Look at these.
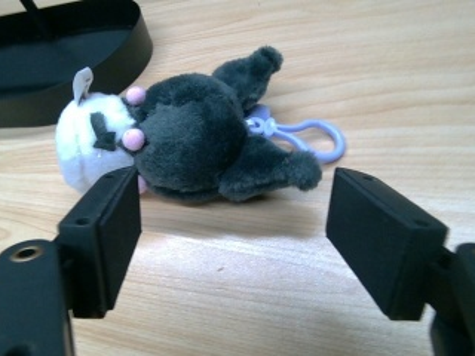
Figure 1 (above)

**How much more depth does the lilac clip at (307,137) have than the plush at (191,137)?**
4.2cm

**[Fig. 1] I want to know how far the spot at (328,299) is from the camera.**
13.0cm

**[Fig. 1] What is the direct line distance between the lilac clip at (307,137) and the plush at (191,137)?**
7.3cm

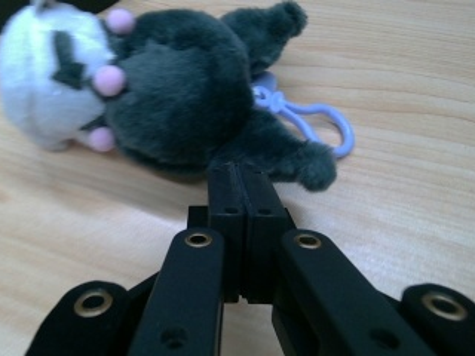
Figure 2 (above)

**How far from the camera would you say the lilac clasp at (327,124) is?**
15.9cm

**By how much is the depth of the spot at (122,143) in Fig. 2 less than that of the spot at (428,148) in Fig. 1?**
4.5cm

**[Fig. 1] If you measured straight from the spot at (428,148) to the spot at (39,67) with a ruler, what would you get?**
33.9cm

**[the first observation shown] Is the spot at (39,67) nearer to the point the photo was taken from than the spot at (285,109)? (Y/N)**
N

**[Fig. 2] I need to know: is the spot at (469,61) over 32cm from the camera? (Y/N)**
N

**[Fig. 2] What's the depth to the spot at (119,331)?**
5.2cm

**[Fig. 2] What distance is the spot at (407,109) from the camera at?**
16.8cm

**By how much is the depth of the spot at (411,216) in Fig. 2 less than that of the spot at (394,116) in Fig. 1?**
4.7cm

